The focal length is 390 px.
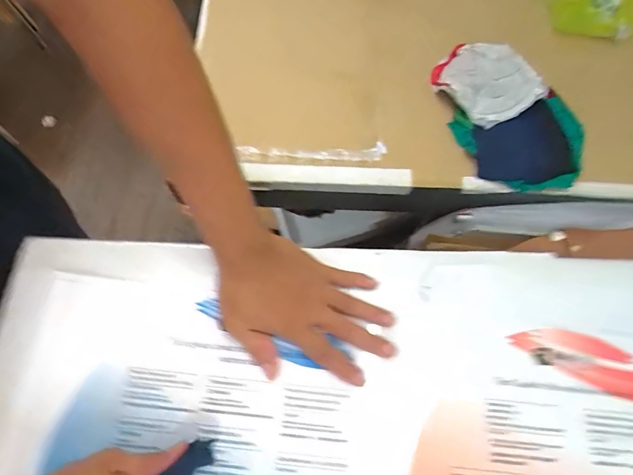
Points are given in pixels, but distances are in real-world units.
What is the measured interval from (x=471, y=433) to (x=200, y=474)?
0.789 ft

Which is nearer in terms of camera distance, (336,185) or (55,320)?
(55,320)

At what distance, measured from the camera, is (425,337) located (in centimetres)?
37.3

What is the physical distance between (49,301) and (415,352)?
0.36 meters

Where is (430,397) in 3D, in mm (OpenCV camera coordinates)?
(106, 148, 358)

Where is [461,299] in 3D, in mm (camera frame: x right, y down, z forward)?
(147, 63, 393)

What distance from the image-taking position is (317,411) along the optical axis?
35.1cm

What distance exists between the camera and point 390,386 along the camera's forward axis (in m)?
0.36

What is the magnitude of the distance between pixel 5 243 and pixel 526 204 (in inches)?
25.78

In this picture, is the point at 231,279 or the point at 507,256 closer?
the point at 231,279

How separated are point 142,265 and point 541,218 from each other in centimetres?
50.5

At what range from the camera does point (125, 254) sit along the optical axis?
39.3 centimetres

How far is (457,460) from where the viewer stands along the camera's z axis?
0.34 meters

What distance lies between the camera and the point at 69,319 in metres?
0.37

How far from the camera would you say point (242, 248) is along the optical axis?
34.3 cm

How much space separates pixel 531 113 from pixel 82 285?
595 mm

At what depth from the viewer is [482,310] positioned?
1.285ft

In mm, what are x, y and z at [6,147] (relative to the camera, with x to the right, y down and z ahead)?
(-387, -113, 482)

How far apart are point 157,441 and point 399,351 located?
0.756 feet

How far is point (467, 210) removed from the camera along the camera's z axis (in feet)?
1.76

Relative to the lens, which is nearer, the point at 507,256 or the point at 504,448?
the point at 504,448

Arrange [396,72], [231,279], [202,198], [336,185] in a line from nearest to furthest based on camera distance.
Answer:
1. [202,198]
2. [231,279]
3. [336,185]
4. [396,72]

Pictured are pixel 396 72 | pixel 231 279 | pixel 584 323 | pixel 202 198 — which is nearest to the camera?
pixel 202 198
